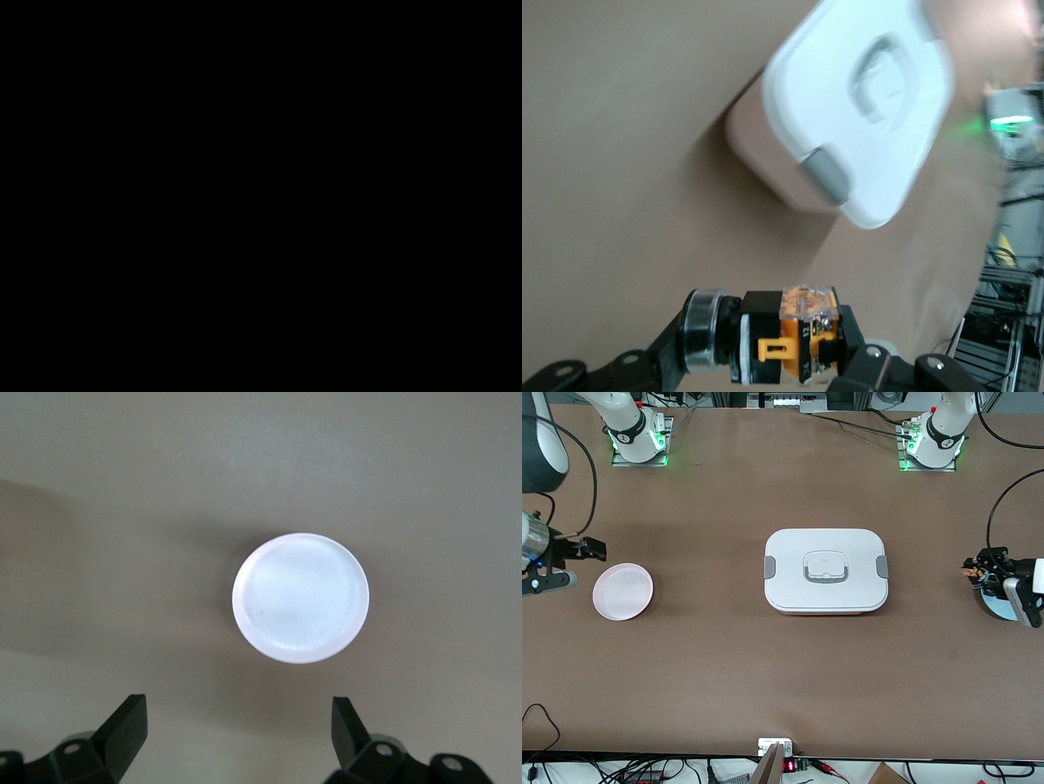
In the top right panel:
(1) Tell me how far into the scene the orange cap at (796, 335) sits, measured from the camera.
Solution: 121 mm
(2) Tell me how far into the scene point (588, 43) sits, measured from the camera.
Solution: 338 mm
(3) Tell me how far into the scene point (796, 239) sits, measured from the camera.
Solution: 494 mm
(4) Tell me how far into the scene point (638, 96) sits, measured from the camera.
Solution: 366 mm
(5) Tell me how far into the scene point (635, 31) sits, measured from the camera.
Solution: 367 mm
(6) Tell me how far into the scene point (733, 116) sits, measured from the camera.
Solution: 397 mm
